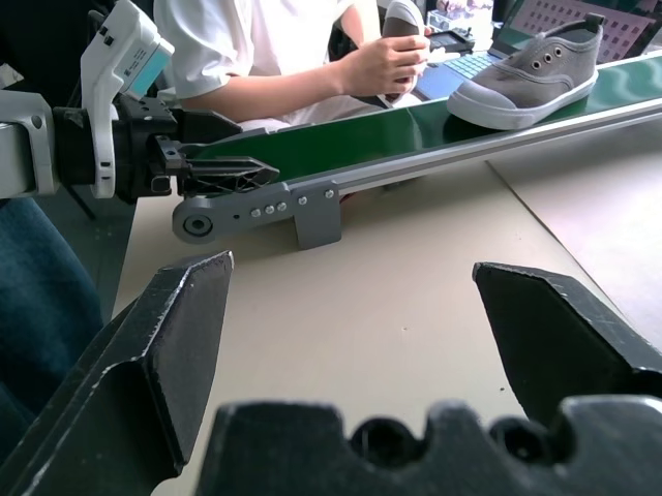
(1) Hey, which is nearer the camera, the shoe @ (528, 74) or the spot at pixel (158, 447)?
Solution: the spot at pixel (158, 447)
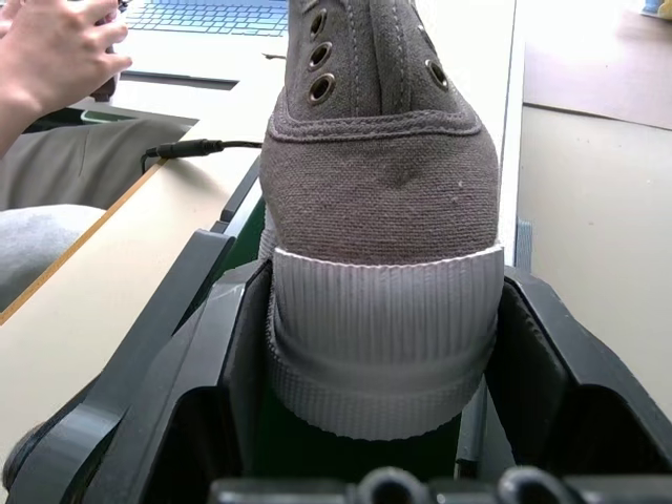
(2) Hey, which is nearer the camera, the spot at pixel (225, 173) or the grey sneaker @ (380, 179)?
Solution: the grey sneaker @ (380, 179)
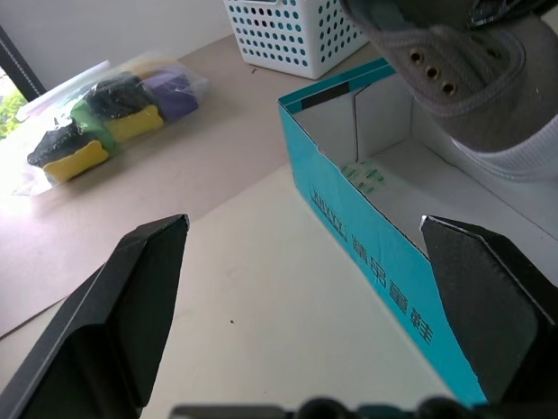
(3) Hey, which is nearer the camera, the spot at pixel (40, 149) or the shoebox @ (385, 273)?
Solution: the shoebox @ (385, 273)
